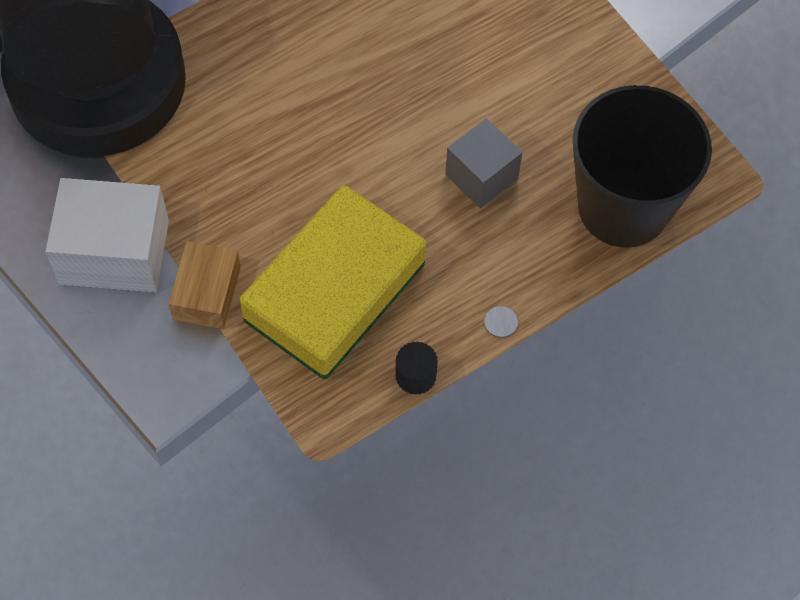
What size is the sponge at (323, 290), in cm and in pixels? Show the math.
Actual span ≈ 11.3 cm
Endpoints: (277, 345), (388, 215)
Span in pixels = √((388 − 277)² + (345 − 215)²) = 171 px
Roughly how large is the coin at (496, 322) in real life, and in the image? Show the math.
Actual span ≈ 2.2 cm
Endpoints: (484, 322), (517, 322)
Span in pixels = 517 − 484 = 33 px
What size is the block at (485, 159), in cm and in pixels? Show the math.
Actual span ≈ 4.8 cm
Endpoints: (458, 187), (507, 138)
Span in pixels = √((507 − 458)² + (187 − 138)²) = 69 px
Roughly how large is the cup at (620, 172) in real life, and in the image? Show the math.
Actual span ≈ 10.4 cm
Endpoints: (583, 221), (679, 97)
Span in pixels = √((679 − 583)² + (221 − 97)²) = 157 px
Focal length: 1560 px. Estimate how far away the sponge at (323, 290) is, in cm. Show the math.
Distance from the camera = focal length × actual span / span in pixels = 1560 × 11.3 / 171 = 103.1 cm
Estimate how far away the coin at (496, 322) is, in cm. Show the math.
Distance from the camera = focal length × actual span / span in pixels = 1560 × 2.2 / 33 = 104.0 cm
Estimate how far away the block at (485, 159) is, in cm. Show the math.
Distance from the camera = focal length × actual span / span in pixels = 1560 × 4.8 / 69 = 108.5 cm
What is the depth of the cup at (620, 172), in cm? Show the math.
Distance from the camera = focal length × actual span / span in pixels = 1560 × 10.4 / 157 = 103.3 cm
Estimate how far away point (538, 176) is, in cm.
108.4
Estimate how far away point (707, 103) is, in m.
1.872
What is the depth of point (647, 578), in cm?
161.9
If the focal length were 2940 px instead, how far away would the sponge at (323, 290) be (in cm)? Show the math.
Distance from the camera = focal length × actual span / span in pixels = 2940 × 11.3 / 171 = 194.3 cm
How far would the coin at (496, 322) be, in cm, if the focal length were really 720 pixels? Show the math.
Distance from the camera = focal length × actual span / span in pixels = 720 × 2.2 / 33 = 48.0 cm
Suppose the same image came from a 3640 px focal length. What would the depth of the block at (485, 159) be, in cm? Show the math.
Distance from the camera = focal length × actual span / span in pixels = 3640 × 4.8 / 69 = 253.2 cm
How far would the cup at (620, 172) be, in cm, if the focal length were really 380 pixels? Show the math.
Distance from the camera = focal length × actual span / span in pixels = 380 × 10.4 / 157 = 25.2 cm
